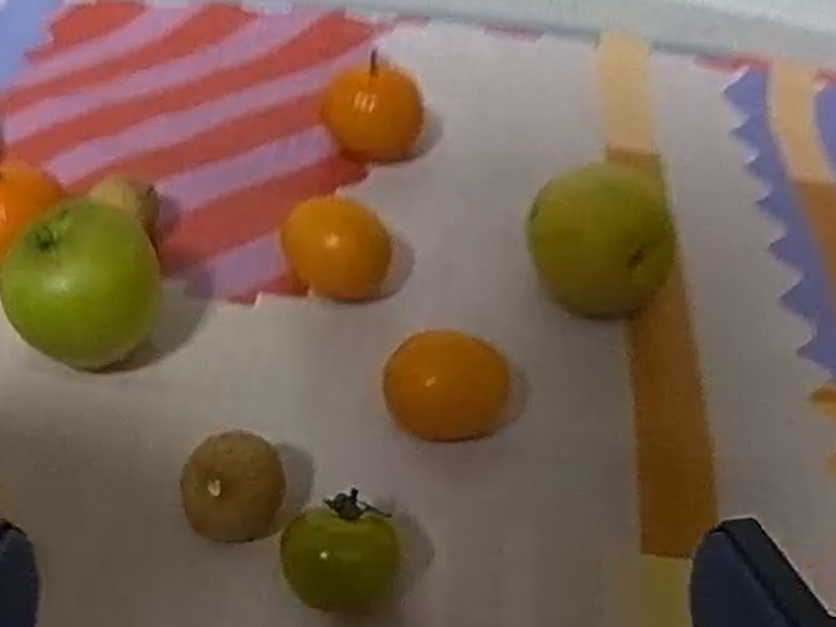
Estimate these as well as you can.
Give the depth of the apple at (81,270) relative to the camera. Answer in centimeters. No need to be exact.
24 cm

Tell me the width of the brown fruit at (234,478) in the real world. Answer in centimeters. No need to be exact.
3 cm

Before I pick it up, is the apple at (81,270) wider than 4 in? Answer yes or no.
no

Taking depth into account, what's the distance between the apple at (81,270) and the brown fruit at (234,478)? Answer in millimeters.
75 mm

